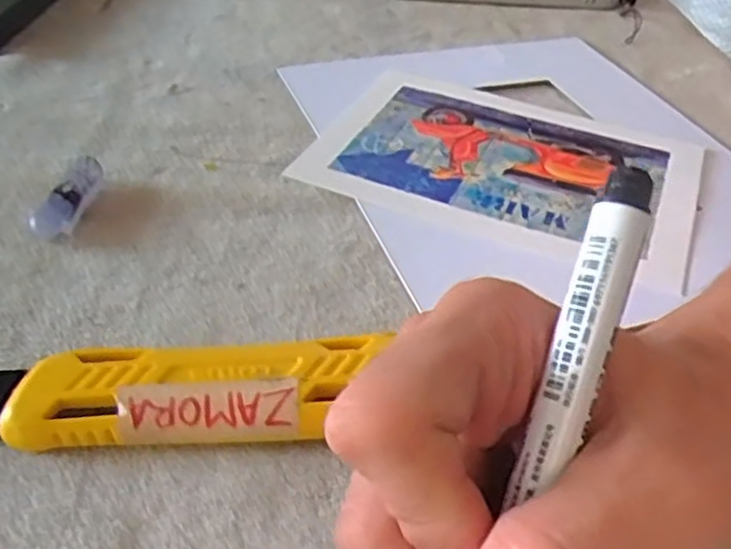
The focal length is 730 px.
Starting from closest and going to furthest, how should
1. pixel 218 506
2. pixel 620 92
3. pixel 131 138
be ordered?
1. pixel 218 506
2. pixel 131 138
3. pixel 620 92

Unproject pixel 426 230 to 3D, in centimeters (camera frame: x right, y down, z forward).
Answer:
(2.4, -1.8, 29.4)

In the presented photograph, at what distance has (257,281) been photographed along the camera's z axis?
0.266 meters

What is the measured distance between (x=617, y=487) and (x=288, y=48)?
34.9 cm

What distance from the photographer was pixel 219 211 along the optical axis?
295 millimetres

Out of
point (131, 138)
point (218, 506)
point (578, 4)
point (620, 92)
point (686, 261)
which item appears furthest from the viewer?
point (578, 4)

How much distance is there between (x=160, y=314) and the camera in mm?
251

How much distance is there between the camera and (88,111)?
1.146 feet

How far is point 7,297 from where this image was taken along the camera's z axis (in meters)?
0.252

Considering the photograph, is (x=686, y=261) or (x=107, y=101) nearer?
(x=686, y=261)

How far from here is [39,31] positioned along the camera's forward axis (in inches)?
15.86

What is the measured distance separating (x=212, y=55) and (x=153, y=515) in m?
0.282

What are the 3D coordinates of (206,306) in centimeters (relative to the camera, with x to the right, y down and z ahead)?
(-5.5, 1.1, 25.4)

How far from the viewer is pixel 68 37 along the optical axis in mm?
411

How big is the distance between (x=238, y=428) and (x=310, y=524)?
33 millimetres

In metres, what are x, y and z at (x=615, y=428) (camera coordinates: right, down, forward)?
(0.048, 0.029, 0.140)

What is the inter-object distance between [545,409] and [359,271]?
14.1cm

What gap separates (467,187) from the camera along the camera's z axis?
31.2 cm

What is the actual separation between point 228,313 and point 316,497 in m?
0.078

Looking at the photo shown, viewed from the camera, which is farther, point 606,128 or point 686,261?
point 606,128

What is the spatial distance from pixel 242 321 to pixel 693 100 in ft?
0.947

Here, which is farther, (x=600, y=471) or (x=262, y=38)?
(x=262, y=38)

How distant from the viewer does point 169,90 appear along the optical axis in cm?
37.0
